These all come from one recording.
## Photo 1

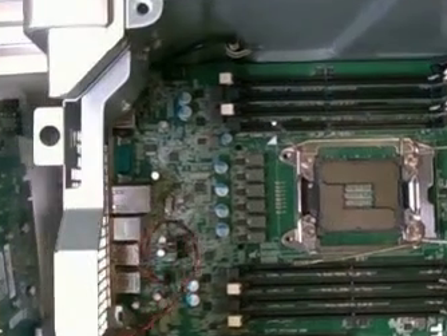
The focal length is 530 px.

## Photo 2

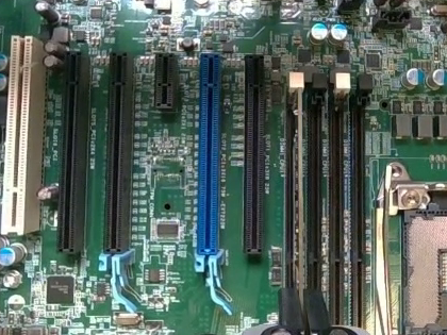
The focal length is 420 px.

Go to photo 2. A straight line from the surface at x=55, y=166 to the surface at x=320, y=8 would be 14.7 cm long.
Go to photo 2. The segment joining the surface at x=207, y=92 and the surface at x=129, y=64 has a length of 3.9 cm.
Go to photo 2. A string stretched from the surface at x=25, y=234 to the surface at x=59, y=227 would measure 1.9 cm.
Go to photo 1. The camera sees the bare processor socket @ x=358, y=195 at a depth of 36.2 cm.
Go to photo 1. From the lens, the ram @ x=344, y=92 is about 36.5 cm away.
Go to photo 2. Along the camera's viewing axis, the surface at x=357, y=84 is 18.4 cm out.
